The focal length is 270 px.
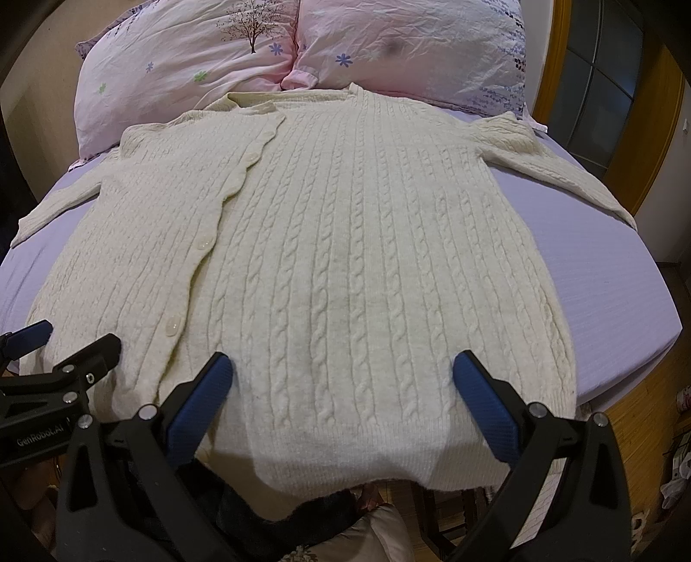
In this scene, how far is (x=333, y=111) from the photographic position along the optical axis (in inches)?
11.16

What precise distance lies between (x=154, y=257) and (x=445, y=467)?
0.685 ft

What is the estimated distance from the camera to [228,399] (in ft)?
0.335

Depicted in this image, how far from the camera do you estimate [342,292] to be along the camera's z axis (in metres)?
0.135

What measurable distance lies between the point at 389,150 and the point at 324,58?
25.3 cm

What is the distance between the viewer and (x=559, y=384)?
3.95 inches

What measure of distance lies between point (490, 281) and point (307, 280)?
0.105 meters

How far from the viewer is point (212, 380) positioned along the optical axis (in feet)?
0.300

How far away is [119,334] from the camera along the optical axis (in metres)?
0.113

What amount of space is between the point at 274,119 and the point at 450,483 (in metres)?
0.370

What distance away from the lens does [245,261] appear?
14.5 centimetres

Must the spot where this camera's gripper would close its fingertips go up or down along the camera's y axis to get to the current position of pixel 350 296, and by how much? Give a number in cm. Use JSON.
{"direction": "up", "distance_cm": 2.9}

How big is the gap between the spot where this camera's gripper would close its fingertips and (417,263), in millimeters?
65

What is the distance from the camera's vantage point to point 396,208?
17.4 cm

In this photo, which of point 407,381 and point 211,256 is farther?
point 211,256

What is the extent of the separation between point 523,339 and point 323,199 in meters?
0.155

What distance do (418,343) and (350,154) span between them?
0.172m

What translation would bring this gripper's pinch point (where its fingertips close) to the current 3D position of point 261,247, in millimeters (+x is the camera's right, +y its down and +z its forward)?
(-50, -56, 22)

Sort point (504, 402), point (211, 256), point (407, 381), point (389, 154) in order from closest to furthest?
point (504, 402) < point (407, 381) < point (211, 256) < point (389, 154)

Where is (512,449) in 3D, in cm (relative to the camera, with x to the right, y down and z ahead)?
(5.2, 5.2, 5.7)

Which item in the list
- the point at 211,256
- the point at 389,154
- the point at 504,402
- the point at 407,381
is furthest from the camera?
the point at 389,154

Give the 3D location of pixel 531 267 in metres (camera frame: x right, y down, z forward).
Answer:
(0.125, -0.009, 0.145)

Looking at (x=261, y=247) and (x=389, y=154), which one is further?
(x=389, y=154)

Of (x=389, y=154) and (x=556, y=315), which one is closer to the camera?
(x=556, y=315)

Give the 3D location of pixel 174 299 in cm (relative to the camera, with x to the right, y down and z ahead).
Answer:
(-9.5, 1.0, 12.8)

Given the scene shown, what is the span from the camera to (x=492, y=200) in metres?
0.184

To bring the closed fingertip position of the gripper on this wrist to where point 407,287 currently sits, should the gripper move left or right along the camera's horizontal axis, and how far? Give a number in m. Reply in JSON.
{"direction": "right", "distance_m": 0.033}
